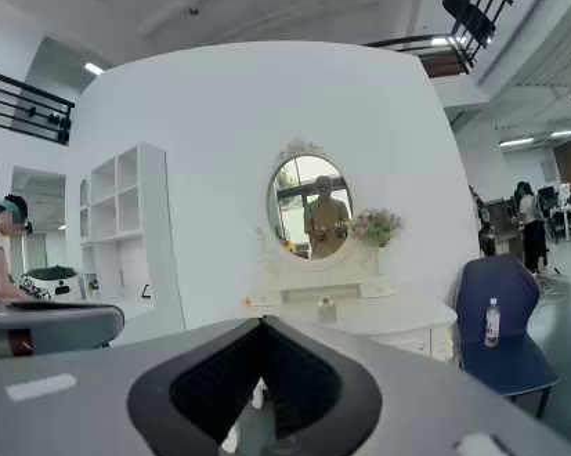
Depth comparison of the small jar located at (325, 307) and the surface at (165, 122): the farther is the surface at (165, 122).
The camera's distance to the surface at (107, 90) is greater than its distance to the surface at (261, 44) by 0.53 m.
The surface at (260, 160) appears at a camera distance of 1.16 m.
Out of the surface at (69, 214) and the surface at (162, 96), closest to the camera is the surface at (162, 96).
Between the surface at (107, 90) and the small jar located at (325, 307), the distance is 3.24 m.
